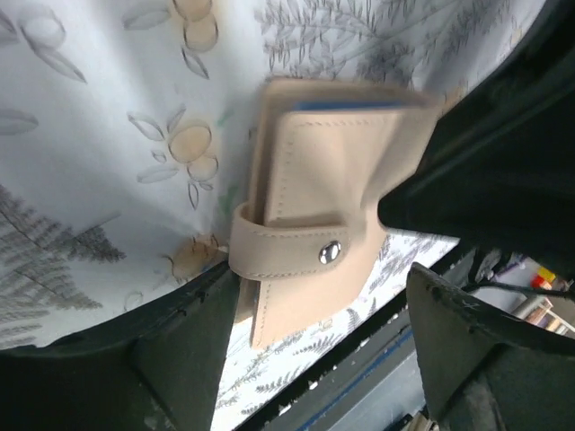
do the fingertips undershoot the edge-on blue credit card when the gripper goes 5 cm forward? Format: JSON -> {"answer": false}
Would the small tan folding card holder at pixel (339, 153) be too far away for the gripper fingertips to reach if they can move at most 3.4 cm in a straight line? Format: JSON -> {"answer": true}
